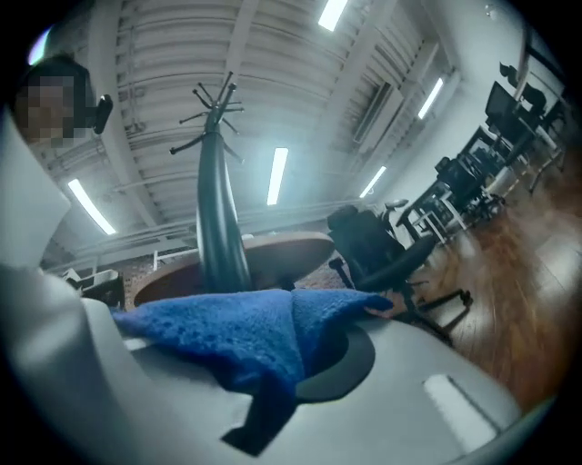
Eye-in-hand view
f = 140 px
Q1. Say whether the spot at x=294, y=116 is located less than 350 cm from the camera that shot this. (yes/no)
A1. yes

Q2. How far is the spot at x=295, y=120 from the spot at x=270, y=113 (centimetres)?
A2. Approximately 46.4 cm.

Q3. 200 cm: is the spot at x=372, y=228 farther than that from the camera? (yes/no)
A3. no

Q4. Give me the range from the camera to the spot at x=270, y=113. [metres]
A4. Depth: 1.776 m.

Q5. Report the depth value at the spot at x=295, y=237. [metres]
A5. 0.353 m.

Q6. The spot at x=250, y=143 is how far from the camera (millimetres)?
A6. 2097 mm, roughly.

